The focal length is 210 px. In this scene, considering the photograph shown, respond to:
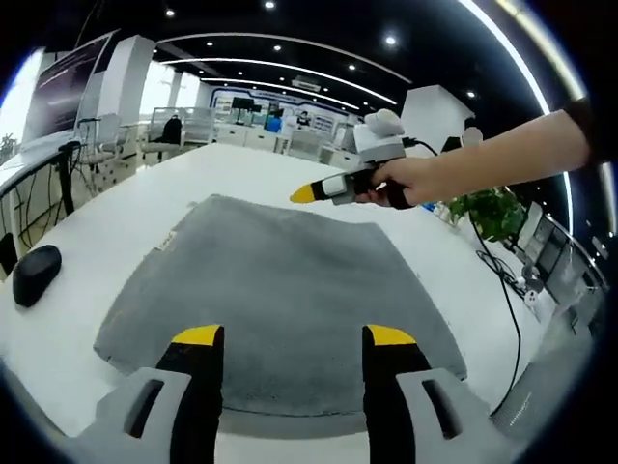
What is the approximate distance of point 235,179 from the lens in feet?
1.617

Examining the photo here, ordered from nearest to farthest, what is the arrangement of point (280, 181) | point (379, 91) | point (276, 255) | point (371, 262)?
point (276, 255)
point (371, 262)
point (280, 181)
point (379, 91)

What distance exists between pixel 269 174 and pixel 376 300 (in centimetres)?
49.6

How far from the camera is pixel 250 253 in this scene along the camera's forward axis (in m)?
0.255

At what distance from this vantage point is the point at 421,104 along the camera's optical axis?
281.3 centimetres

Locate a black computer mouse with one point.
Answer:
(34, 274)

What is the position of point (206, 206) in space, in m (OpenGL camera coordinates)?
(-0.168, 0.050, -0.330)

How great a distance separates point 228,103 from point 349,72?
12.096ft

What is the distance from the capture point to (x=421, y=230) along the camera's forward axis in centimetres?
55.0

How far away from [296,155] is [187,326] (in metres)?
2.770

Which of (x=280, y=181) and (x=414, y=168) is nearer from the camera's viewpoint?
(x=414, y=168)

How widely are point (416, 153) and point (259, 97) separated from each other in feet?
15.559

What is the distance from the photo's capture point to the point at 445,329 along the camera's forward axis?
0.682 ft

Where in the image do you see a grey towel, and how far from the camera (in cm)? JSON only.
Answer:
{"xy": [270, 285], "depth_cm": 21.7}

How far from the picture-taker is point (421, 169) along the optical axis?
206 millimetres

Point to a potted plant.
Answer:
(492, 213)

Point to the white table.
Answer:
[105,217]

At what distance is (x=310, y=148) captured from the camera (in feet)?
8.720

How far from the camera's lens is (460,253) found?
1.610ft

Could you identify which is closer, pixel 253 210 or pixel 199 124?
pixel 253 210

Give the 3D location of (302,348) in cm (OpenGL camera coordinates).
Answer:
(0.1, -9.8, -15.8)
